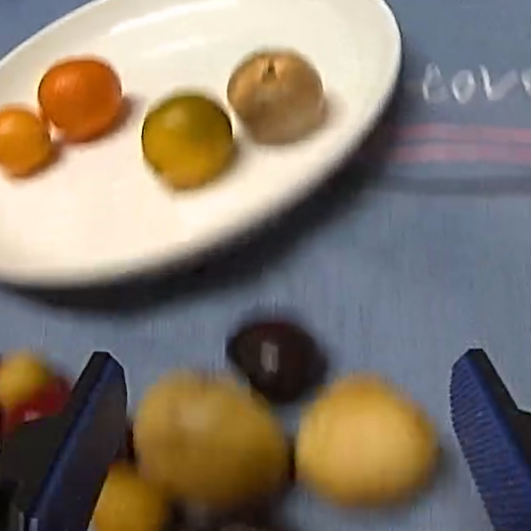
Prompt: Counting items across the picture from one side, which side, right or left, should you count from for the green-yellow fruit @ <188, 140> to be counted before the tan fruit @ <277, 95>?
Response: Left

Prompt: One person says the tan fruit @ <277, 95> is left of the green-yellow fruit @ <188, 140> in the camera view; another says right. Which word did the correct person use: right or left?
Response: Right

